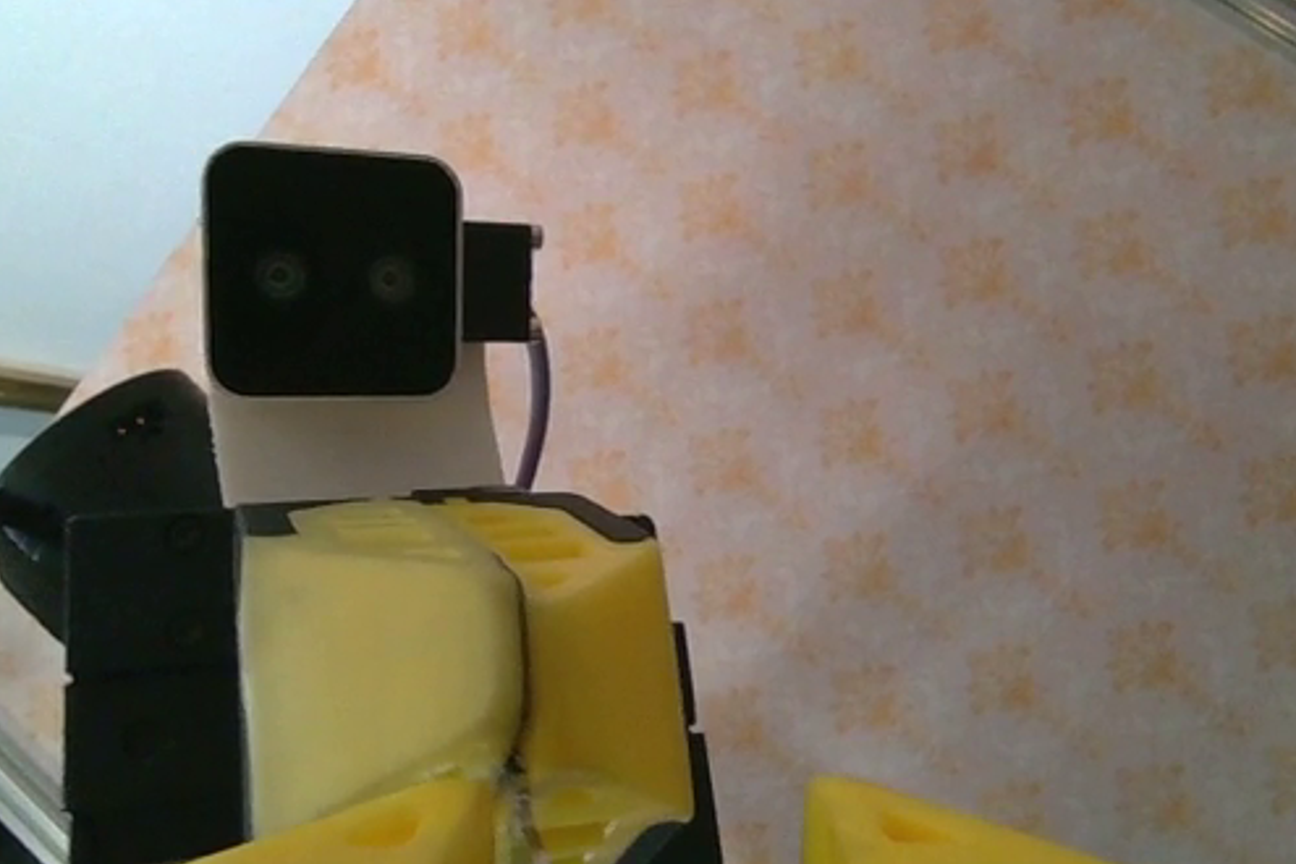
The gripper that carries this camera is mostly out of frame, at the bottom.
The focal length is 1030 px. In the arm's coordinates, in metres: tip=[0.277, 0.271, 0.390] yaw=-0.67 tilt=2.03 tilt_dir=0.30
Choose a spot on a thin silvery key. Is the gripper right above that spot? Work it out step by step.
Thin silvery key: at (524, 854)
Spot straight below the gripper: (651, 824)
Gap right in the picture ~ -0.012 m
Gap up in the picture ~ 0.010 m, ignoring height (the point only appears below the landing spot because of the viewpoint)
Picture right, in the arm's axes = (cos(yaw), sin(yaw)) = (cos(-0.67), sin(-0.67)) = (0.784, -0.621)
Picture up, in the arm's axes = (-sin(yaw), cos(yaw)) = (0.621, 0.784)
Move = gap right * picture right + gap up * picture up = -0.012 * (0.784, -0.621) + 0.010 * (0.621, 0.784) = (-0.003, 0.015) m
Goal = tip + move = (0.277, 0.271) + (-0.003, 0.015) = (0.274, 0.286) m
Length of the move = sqrt((-0.003)**2 + 0.015**2) = 0.015 m
Lined up (within 0.02 m)? 0.015 < 0.02, so yes
